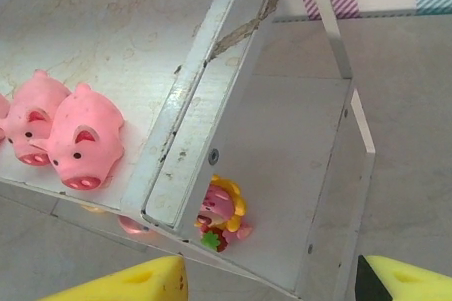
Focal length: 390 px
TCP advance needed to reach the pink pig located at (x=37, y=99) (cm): 11.3
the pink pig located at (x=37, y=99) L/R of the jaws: left
